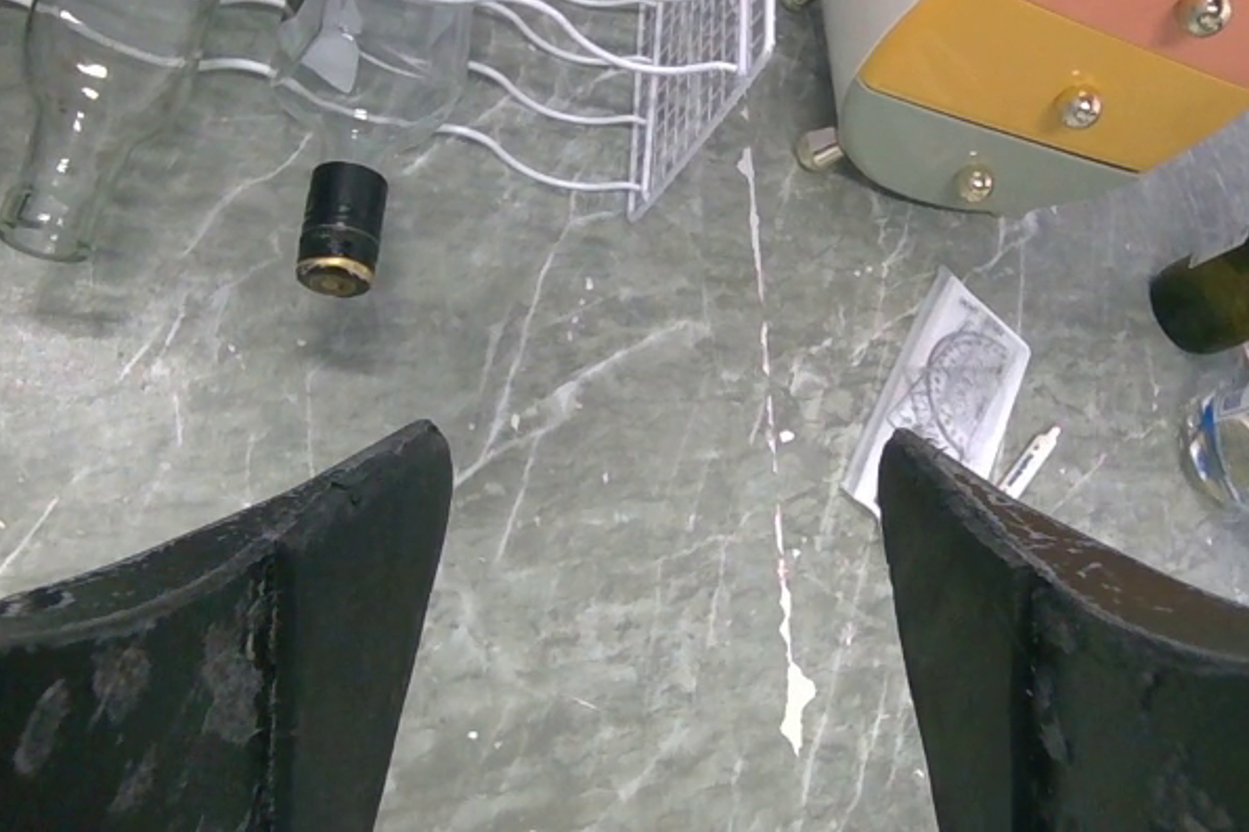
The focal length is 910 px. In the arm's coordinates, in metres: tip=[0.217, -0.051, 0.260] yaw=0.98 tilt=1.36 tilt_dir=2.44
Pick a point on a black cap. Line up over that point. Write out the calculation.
Black cap: pixel (346, 191)
Where the gripper would land: (380, 627)
Gap right in the image ≈ -0.049 m
Gap up in the image ≈ 0.150 m
Image right, in the arm's axes = (cos(yaw), sin(yaw)) = (cos(0.98), sin(0.98)) = (0.557, 0.830)
Image up, in the arm's axes = (-sin(yaw), cos(yaw)) = (-0.830, 0.557)
Move = gap right × image right + gap up × image up = -0.049 × (0.557, 0.830) + 0.150 × (-0.830, 0.557) = (-0.152, 0.043) m
Target = tip + move = (0.217, -0.051) + (-0.152, 0.043) = (0.065, -0.008) m
Distance to move = √((-0.152)² + 0.043²) = 0.158 m
Lined up to begin with (within 0.02 m)? 0.158 ≥ 0.02, so no
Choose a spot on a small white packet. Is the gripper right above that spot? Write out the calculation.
Small white packet: pixel (952, 390)
Where the gripper would land: (380, 627)
Gap right in the image ≈ 0.302 m
Gap up in the image ≈ 0.158 m
Image right, in the arm's axes = (cos(yaw), sin(yaw)) = (cos(0.98), sin(0.98)) = (0.557, 0.830)
Image up, in the arm's axes = (-sin(yaw), cos(yaw)) = (-0.830, 0.557)
Move = gap right × image right + gap up × image up = 0.302 × (0.557, 0.830) + 0.158 × (-0.830, 0.557) = (0.037, 0.339) m
Target = tip + move = (0.217, -0.051) + (0.037, 0.339) = (0.254, 0.288) m
Distance to move = √(0.037² + 0.339²) = 0.341 m
Lined up (within 0.02 m)? 0.341 ≥ 0.02, so no
